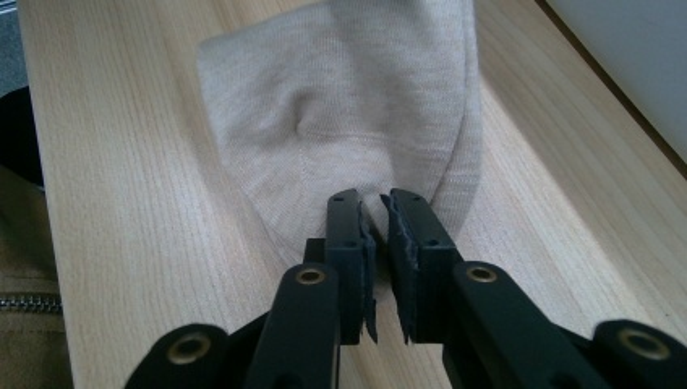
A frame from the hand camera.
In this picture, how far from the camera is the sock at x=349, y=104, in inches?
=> Looks like 4.2 inches.
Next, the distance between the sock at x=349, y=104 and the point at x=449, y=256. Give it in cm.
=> Close to 5.9 centimetres.
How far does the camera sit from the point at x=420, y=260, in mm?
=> That's 64 millimetres.
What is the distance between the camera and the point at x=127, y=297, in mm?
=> That's 117 millimetres.
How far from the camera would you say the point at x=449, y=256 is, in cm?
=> The depth is 6.5 centimetres.
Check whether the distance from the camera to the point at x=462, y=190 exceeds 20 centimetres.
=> no
